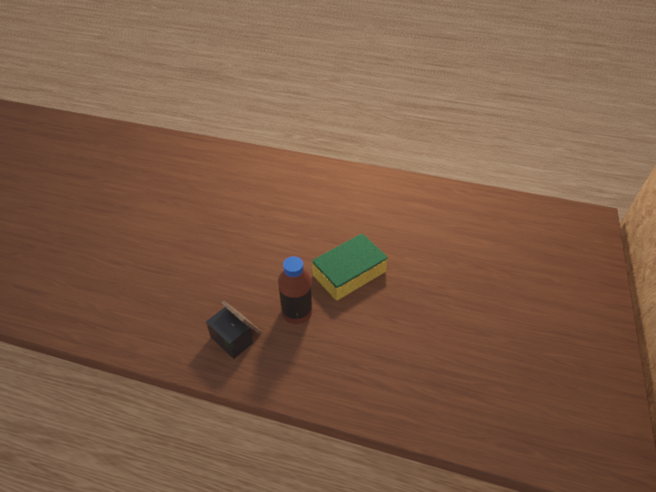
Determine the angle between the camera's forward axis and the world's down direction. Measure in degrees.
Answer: roughly 43°
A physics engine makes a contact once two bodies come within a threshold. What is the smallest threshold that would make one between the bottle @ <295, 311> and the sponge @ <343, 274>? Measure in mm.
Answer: roughly 40 mm
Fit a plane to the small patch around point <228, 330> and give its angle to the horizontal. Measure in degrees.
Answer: roughly 0°
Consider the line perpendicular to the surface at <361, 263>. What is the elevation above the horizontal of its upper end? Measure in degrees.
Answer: roughly 90°
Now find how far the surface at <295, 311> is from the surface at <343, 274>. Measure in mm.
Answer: roughly 106 mm
